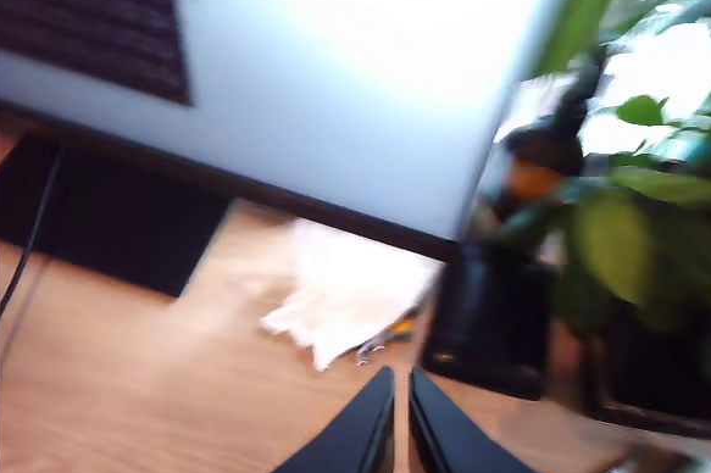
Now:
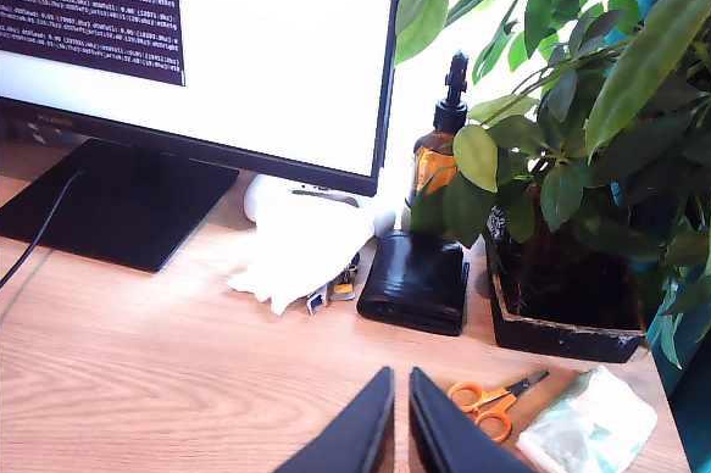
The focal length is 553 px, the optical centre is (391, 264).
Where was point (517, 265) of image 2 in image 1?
[621, 311]
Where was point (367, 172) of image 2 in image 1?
[450, 236]
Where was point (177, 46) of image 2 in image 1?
[175, 54]
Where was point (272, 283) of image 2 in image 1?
[316, 326]
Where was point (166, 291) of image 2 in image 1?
[190, 328]
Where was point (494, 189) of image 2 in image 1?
[634, 301]
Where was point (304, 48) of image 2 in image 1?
[373, 86]
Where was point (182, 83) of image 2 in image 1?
[189, 103]
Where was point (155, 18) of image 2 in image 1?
[142, 14]
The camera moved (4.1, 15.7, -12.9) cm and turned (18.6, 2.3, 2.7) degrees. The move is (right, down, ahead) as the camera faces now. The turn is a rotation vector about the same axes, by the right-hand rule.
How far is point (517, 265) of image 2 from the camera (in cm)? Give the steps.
Match in image 1: (621, 311)
Lens distortion: small
Without the rotation = (621, 311) rotated by (-18.6, -2.3, -2.7) degrees = (619, 490)
Disparity in y = 490 - 265 = 225 px
Pixels from centre = 490 - 264 = 226 px
Depth = (focal length * move down - pixels from centre * move ahead) / disparity = (553 * 15.7 - 226 * (-12.9)) / 225 = (8682.1 - (-2915.4)) / 225 = 11597.5 / 225 = 51.5 cm
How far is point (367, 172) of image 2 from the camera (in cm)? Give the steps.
Match in image 1: (450, 236)
Lens distortion: small
Without the rotation = (450, 236) rotated by (-18.6, -2.3, -2.7) degrees = (432, 417)
Disparity in y = 417 - 172 = 245 px
Pixels from centre = 417 - 264 = 153 px
Depth = (focal length * move down - pixels from centre * move ahead) / disparity = (553 * 15.7 - 153 * (-12.9)) / 245 = (8682.1 - (-1973.7)) / 245 = 10655.8 / 245 = 43.5 cm
